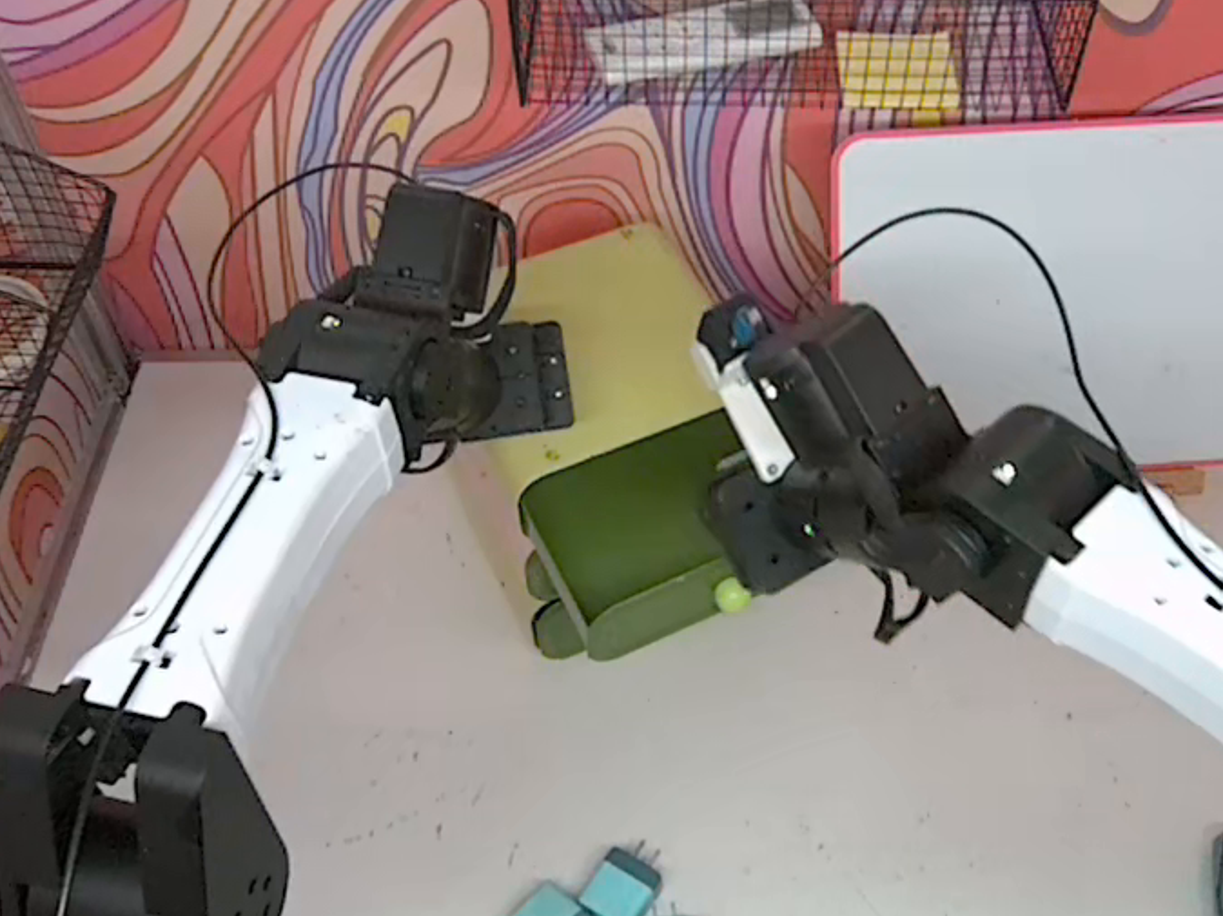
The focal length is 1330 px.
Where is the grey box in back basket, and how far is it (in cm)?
(714, 37), 90.8 cm
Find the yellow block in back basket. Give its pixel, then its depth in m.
(919, 80), 0.839 m
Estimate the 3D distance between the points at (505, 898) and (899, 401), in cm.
50.4
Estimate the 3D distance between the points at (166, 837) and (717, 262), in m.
0.81
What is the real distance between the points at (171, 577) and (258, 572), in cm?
3.4
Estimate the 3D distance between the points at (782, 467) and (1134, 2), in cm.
55.6
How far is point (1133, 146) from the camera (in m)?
0.99
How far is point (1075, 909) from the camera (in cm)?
89.0
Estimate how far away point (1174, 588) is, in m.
0.51
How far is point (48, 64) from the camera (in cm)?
102.6
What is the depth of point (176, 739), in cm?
47.8
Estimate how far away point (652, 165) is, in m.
1.12
